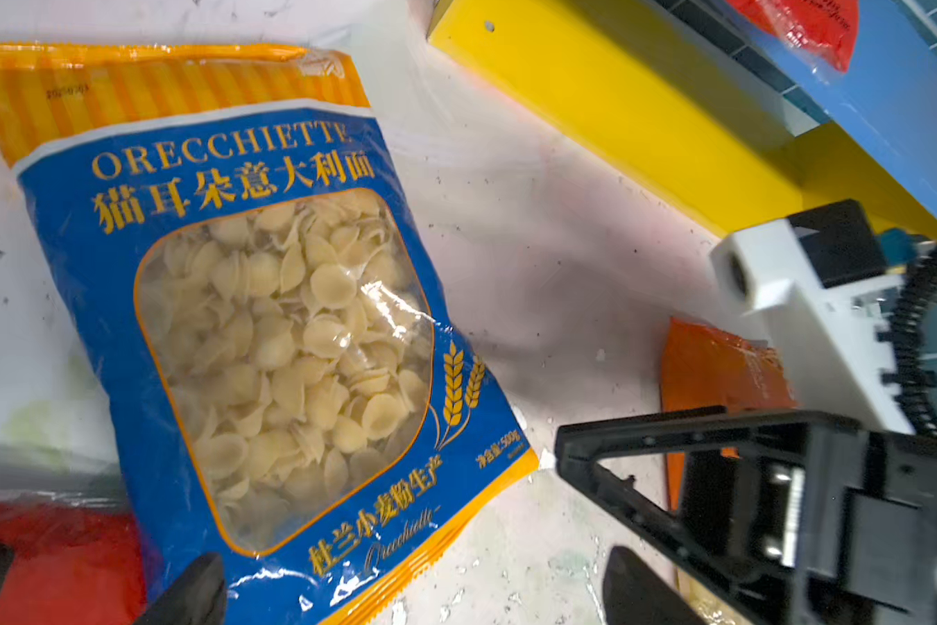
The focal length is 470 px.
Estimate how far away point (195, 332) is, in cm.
18.2
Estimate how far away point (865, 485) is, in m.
0.13
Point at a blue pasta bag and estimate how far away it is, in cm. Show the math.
Pixel: (320, 436)
Edges: (167, 46), (374, 615)
Apparent size = √((374 - 167)² + (615 - 46)²) = 605 px
Physical size ≈ 26.1 cm
Distance from the camera = focal length · physical size / apparent size = 470 · 26.1 / 605 = 20.3 cm
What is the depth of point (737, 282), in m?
0.18
